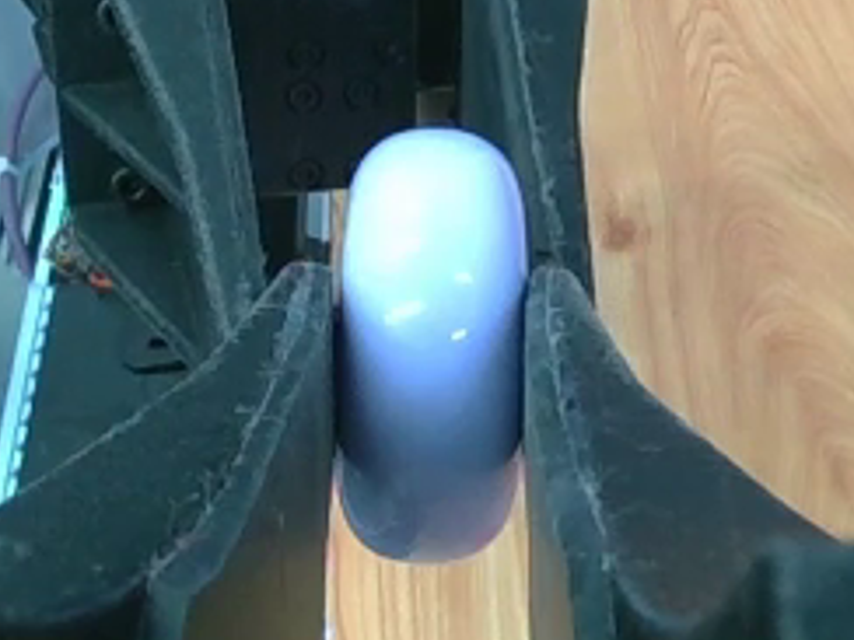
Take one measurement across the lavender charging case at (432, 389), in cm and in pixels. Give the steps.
Physical size: about 4.7 cm
Edge pixels: (432, 127), (432, 561)
Apparent size = 561 - 127 = 434 px
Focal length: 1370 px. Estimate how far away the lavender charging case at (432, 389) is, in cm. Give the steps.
Depth = focal length * physical size / apparent size = 1370 * 4.7 / 434 = 14.8 cm
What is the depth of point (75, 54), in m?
0.215
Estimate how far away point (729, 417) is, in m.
0.458
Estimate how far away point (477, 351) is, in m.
0.136
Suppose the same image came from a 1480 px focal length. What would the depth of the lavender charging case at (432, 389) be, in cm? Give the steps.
Depth = focal length * physical size / apparent size = 1480 * 4.7 / 434 = 16.0 cm
